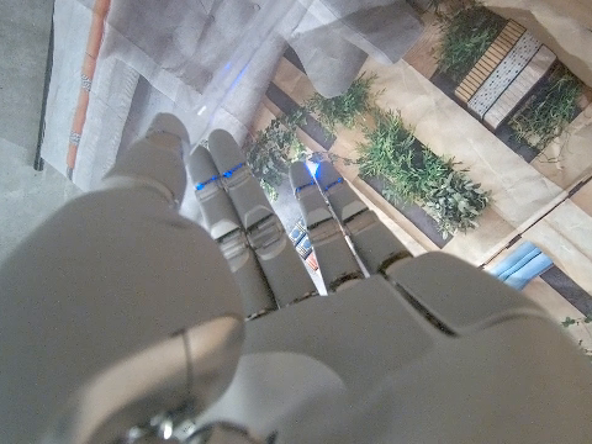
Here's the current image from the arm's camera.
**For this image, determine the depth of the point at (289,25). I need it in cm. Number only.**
55.1

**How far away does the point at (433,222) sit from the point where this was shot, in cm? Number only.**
52.3

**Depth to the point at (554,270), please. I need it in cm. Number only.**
47.5

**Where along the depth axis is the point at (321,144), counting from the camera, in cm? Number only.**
54.7

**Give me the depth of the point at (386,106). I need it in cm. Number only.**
49.2

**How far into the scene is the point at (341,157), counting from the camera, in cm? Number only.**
54.5

